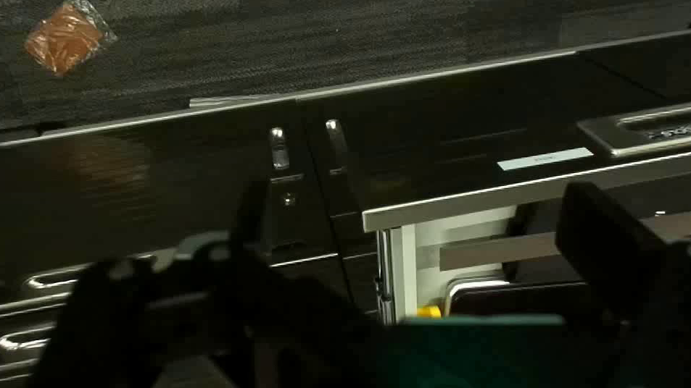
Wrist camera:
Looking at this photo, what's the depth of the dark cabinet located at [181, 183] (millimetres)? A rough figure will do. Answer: 847
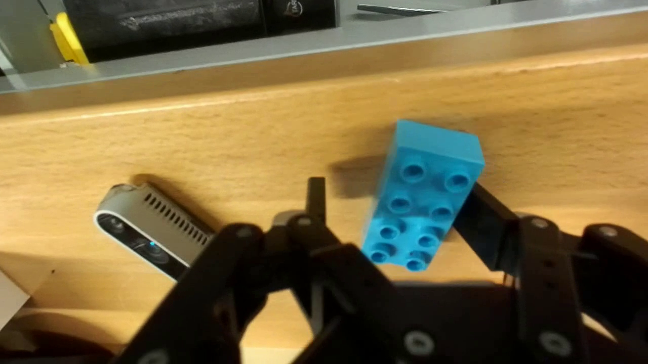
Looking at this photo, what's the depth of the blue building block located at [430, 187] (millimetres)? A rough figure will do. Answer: 147
